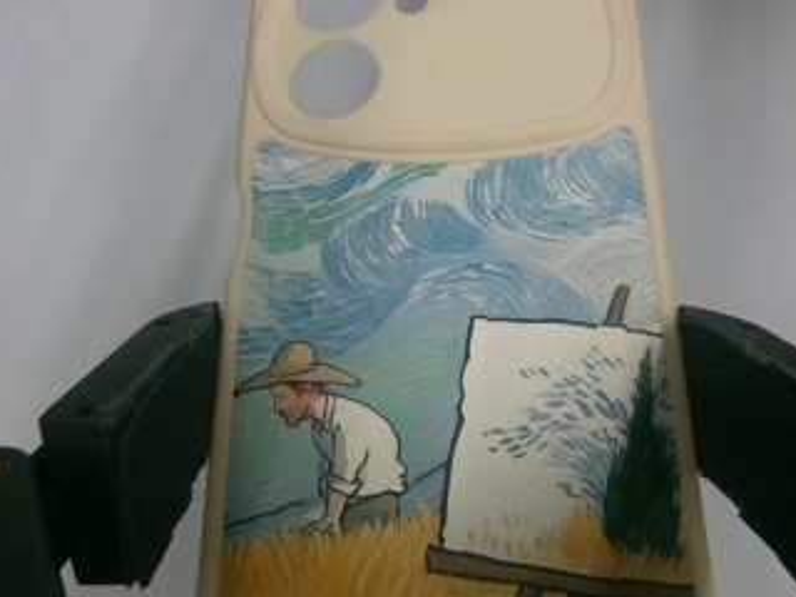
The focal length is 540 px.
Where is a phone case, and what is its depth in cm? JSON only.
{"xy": [453, 458], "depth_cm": 7.5}
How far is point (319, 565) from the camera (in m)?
0.07
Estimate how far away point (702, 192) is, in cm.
25.7
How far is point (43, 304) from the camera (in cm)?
21.9
